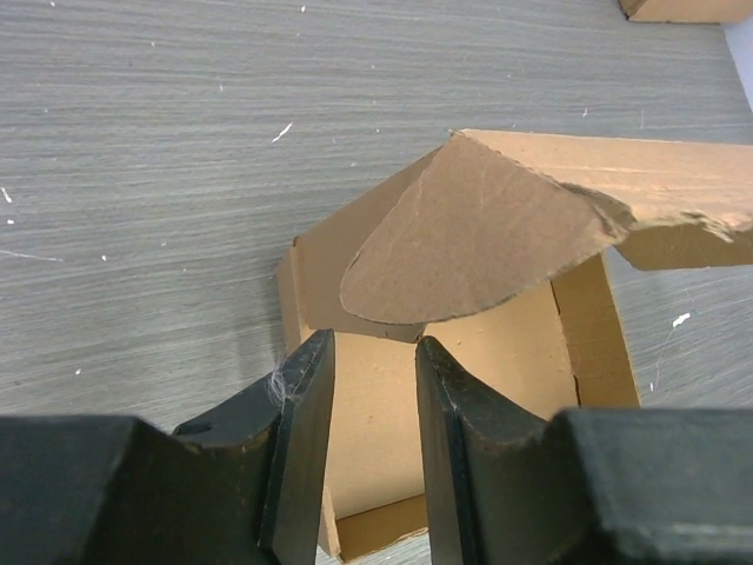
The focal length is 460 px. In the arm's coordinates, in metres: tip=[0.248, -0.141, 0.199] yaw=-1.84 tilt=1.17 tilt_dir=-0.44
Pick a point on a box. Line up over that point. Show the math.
Box: pixel (474, 250)
Spot straight below the gripper: (370, 337)
Offset right in the picture ~ 0.008 m
Offset up in the picture ~ 0.015 m
Picture right, in the arm's axes = (cos(yaw), sin(yaw)) = (cos(-1.84), sin(-1.84)) = (-0.266, -0.964)
Picture up, in the arm's axes = (-sin(yaw), cos(yaw)) = (0.964, -0.266)
Move = offset right * picture right + offset up * picture up = 0.008 * (-0.266, -0.964) + 0.015 * (0.964, -0.266) = (0.012, -0.012) m
New position = tip + move = (0.248, -0.141) + (0.012, -0.012) = (0.260, -0.153) m
Distance to move = sqrt(0.012**2 + (-0.012)**2) = 0.017 m
Already lined up (within 0.02 m)? 0.017 < 0.02, so yes
